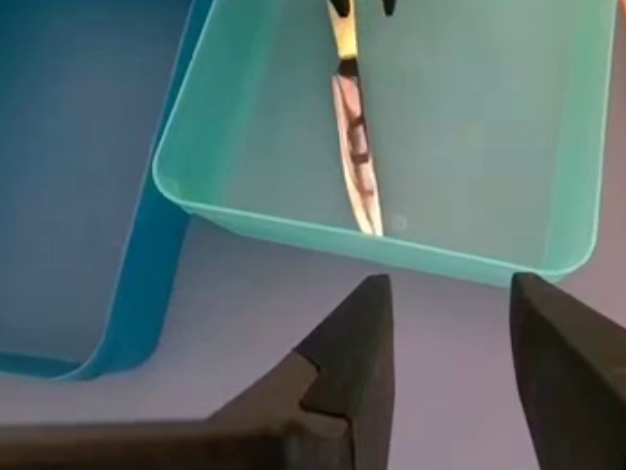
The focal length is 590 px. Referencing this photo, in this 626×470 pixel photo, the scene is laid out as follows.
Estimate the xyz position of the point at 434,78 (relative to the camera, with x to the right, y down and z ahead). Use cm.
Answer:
(6.9, -8.9, 32.5)

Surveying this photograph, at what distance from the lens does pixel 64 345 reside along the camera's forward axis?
31.6 cm

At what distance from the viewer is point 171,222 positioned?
300mm

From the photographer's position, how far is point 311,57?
13.42 inches

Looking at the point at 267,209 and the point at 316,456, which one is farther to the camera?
the point at 267,209

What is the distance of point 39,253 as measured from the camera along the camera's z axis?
0.333 metres

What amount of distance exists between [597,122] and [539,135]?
0.057 m

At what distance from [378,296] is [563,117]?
0.259m

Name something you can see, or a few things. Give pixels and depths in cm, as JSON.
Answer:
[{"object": "pale yellow handle", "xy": [345, 33], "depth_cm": 32.4}]

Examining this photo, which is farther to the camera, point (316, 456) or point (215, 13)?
point (215, 13)

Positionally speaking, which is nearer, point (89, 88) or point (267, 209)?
point (267, 209)

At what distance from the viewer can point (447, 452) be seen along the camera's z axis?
27.1cm

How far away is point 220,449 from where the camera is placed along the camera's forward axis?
36 mm

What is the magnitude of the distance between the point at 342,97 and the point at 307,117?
2.2cm

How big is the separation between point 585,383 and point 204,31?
0.810ft

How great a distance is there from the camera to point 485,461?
0.877ft

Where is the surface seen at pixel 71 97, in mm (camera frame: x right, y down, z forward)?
(-137, -80, 358)

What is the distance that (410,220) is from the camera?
304 mm
